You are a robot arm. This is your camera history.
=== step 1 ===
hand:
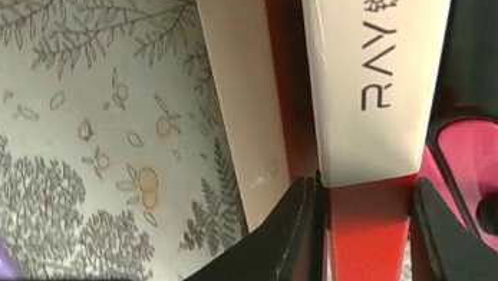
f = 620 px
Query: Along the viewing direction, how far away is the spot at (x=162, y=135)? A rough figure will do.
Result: 27 centimeters
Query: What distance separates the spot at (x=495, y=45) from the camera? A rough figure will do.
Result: 38 centimeters
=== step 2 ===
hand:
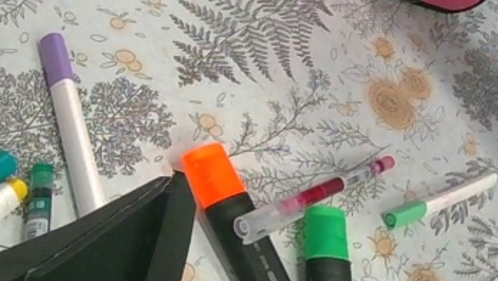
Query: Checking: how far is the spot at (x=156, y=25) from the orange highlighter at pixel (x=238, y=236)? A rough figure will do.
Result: 15 centimeters
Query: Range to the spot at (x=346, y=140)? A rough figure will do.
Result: 42 centimeters
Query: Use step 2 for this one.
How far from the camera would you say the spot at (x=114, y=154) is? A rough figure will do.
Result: 34 centimeters
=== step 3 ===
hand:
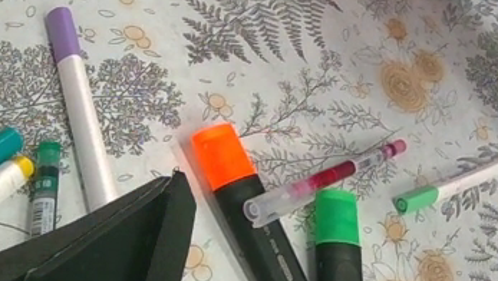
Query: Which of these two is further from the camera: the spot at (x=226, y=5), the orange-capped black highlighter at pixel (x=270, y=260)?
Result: the spot at (x=226, y=5)
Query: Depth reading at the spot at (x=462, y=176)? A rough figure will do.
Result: 41 centimeters
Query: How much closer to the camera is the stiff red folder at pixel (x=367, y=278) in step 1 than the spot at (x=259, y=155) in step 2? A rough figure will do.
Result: 22 centimeters
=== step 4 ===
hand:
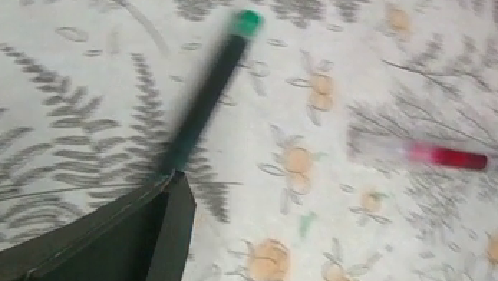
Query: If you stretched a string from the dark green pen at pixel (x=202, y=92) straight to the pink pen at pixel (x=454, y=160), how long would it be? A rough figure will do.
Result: 13 centimeters
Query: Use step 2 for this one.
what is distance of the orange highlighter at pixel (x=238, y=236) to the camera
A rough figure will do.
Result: 33 centimeters
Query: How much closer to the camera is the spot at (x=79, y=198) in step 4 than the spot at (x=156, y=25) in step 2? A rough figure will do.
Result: 18 centimeters
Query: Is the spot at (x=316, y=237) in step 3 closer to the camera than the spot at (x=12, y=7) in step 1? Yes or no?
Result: no
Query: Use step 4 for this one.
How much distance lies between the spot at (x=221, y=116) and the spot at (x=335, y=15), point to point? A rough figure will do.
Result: 8 centimeters
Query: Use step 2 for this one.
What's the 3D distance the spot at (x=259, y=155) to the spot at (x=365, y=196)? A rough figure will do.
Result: 8 centimeters
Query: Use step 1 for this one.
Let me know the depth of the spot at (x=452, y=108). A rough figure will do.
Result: 36 centimeters
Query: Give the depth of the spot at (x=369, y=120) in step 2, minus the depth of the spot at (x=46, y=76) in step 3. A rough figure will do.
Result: 11 centimeters
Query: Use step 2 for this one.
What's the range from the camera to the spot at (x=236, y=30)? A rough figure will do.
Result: 43 centimeters
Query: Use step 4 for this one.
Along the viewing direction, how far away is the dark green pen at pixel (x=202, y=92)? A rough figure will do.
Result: 24 centimeters
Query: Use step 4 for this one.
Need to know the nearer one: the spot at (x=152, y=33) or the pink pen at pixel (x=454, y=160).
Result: the spot at (x=152, y=33)
